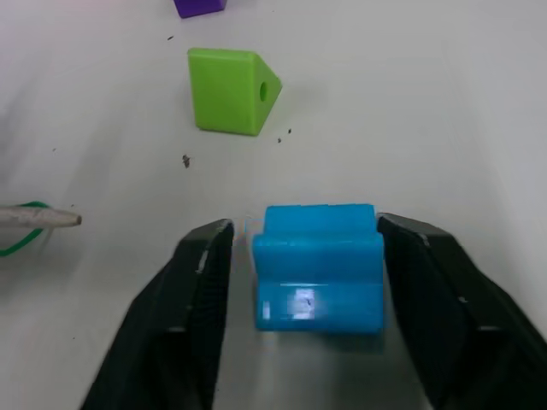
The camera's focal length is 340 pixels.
Input: What gripper opening do I need for the blue block near [318, 254]?
Output: About 3.1 centimetres.
Input: Find the true width of the lime green block near [236, 89].
Output: About 3.6 centimetres.
Input: Depth-wise, the lime green block near [236, 89] or the blue block near [318, 254]: which comes first?
Output: The blue block.
